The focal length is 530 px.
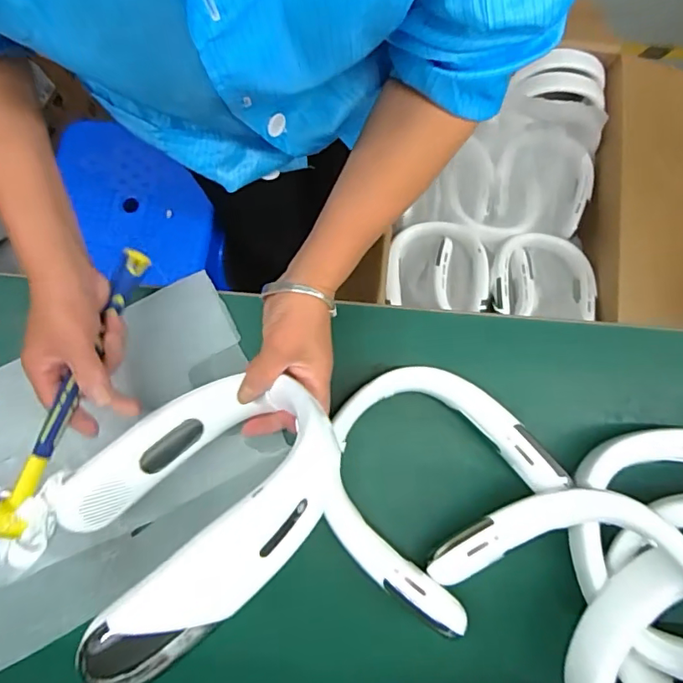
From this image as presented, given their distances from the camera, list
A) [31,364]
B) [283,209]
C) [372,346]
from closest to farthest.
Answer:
[31,364] → [372,346] → [283,209]

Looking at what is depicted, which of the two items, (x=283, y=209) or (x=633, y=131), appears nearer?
(x=283, y=209)

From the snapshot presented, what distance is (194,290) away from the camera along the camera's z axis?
547 mm

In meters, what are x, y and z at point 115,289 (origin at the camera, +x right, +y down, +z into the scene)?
(-0.201, -0.047, 0.459)

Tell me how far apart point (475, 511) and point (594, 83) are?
2.952ft

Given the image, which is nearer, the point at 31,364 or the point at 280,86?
the point at 280,86

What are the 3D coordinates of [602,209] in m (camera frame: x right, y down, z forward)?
(0.501, -0.259, 1.022)

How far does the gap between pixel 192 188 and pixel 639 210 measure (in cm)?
80.2

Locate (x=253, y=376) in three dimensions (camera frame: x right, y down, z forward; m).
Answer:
(-0.071, 0.027, 0.425)

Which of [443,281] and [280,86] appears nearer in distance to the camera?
[280,86]

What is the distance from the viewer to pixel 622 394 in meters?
0.563

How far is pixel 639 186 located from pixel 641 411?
1.971 feet

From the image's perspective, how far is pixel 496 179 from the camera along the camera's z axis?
3.439 feet

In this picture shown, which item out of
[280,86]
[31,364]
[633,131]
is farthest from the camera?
[633,131]

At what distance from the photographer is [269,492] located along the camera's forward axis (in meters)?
0.334

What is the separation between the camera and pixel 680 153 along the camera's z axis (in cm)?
99.9

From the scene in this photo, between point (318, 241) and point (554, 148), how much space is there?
32.46 inches

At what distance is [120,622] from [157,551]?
21.0cm

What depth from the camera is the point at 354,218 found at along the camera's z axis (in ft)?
1.385

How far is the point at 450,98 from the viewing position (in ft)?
1.182

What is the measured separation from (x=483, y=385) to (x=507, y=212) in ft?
2.117

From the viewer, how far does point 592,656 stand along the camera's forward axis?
452 millimetres

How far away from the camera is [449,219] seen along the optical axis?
105.2 cm
